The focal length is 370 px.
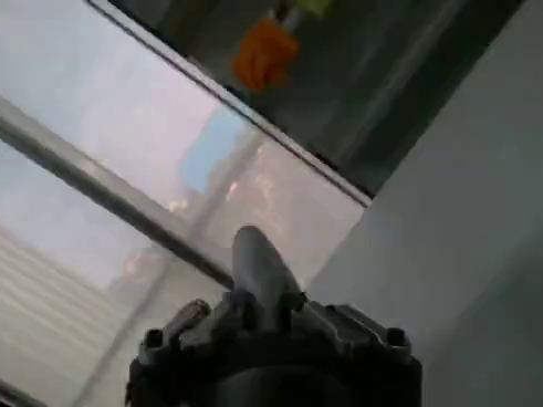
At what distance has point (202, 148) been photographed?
166.7cm

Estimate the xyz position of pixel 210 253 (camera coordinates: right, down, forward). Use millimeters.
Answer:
(-306, 251, 1797)

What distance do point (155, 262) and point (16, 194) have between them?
743 mm

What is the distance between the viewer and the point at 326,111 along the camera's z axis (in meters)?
1.481

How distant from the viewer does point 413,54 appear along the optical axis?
110.6cm

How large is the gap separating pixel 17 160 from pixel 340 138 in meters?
1.471

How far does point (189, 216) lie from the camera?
1.746m

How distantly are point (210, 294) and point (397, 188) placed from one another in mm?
1478

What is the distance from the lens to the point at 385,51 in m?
1.353

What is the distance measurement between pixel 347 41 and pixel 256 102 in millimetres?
421

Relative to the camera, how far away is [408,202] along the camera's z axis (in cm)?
52.2

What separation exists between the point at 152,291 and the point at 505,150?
174.0 cm

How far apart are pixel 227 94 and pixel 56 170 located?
1113 millimetres

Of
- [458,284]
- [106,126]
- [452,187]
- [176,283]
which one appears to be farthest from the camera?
[176,283]

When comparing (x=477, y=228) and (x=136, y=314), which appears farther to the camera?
(x=136, y=314)

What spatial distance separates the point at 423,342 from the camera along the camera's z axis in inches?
13.91

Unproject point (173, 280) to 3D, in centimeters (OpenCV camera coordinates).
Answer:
(-50.8, 39.5, 183.2)

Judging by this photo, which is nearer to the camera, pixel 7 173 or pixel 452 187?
pixel 452 187

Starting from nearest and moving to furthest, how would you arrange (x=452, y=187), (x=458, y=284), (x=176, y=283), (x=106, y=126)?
(x=458, y=284) → (x=452, y=187) → (x=106, y=126) → (x=176, y=283)

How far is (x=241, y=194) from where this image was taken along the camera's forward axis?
1.734m

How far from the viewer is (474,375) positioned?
0.957 ft

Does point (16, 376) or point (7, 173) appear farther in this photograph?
point (16, 376)

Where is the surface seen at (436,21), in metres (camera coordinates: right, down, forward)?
(0.476, -0.529, 1.106)
